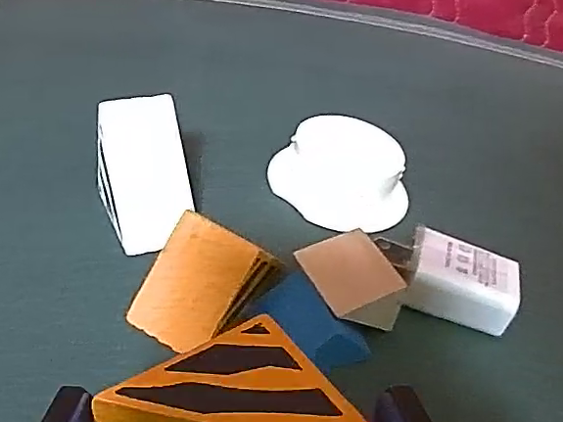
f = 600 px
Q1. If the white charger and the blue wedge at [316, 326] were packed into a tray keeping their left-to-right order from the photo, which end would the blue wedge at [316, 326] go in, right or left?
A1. Left.

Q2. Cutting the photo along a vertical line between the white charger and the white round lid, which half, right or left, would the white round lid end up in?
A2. Left.

